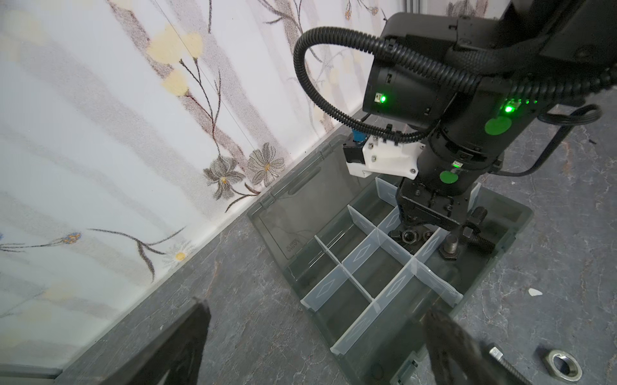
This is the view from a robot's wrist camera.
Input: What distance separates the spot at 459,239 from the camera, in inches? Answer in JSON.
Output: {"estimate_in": 12.0}
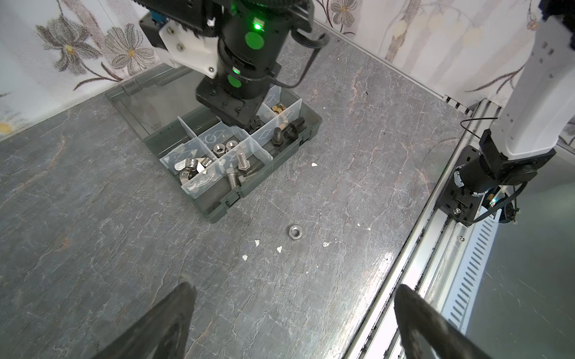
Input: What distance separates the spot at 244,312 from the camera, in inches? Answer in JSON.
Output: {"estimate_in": 12.2}
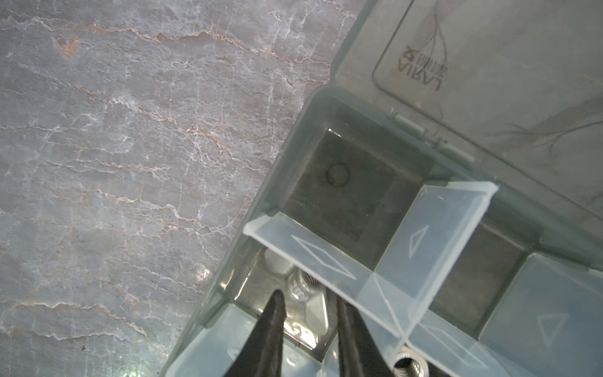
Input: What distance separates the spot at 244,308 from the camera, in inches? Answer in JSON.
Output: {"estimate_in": 5.5}
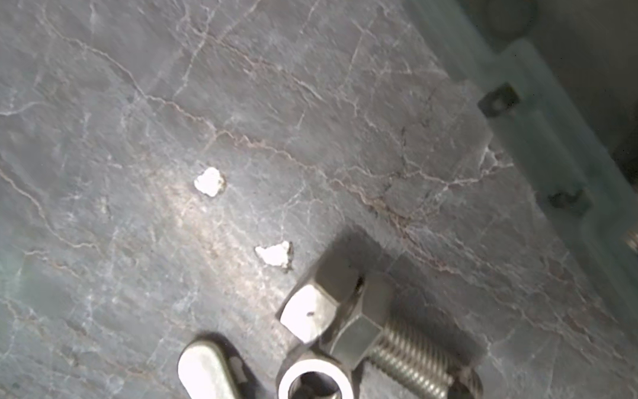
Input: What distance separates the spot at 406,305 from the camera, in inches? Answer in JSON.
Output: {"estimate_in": 5.1}
